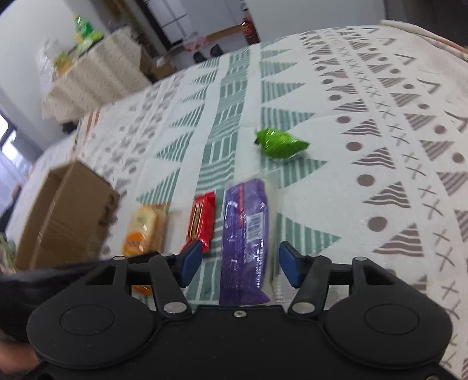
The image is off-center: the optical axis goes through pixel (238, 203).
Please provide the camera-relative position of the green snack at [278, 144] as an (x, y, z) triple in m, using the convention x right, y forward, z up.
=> 0.039, 0.213, 0.048
